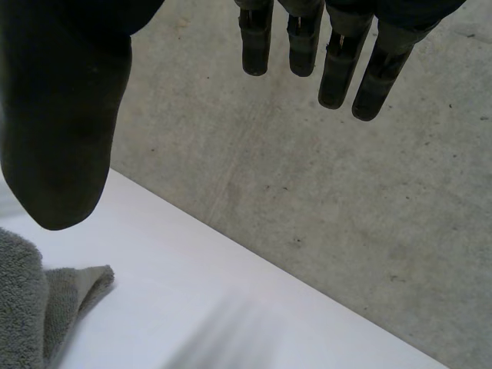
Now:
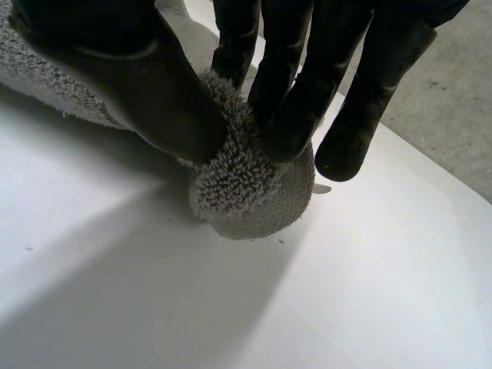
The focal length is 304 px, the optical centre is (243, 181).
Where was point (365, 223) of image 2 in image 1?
out of view
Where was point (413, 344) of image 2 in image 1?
out of view
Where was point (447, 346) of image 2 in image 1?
out of view
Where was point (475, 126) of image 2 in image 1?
[441, 313]
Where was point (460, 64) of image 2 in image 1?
[411, 261]
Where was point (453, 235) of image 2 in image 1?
out of view
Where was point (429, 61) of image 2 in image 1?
[384, 258]
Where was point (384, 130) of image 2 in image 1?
[362, 324]
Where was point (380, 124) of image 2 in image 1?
[357, 315]
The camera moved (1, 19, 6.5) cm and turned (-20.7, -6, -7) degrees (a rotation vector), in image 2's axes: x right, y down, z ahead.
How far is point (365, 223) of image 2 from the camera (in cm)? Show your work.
In image 1: out of view, so can't triangulate
Estimated depth ≈ 29.5 cm
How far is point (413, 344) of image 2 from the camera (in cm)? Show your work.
In image 1: out of view, so can't triangulate
Estimated depth ≈ 20.7 cm
